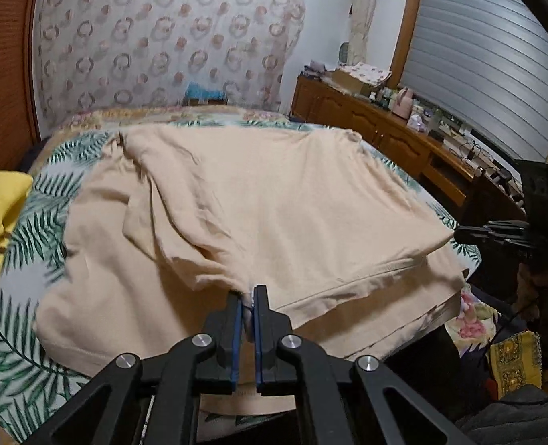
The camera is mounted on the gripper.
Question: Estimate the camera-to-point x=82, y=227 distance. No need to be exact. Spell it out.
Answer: One hundred seventy-five millimetres

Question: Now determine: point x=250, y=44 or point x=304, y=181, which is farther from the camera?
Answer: Point x=250, y=44

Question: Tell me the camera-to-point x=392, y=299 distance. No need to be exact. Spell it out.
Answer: One hundred ninety-six millimetres

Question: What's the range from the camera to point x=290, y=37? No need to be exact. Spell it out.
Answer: One thousand eight hundred five millimetres

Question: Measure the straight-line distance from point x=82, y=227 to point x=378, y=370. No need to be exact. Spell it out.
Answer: Two hundred thirty-nine millimetres

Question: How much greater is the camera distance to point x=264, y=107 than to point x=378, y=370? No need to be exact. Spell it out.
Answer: Two thousand one hundred forty-four millimetres

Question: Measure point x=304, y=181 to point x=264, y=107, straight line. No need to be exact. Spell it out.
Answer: Two thousand one hundred eighty millimetres

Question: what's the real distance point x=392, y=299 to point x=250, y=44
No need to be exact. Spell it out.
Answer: Two thousand two hundred fifty millimetres

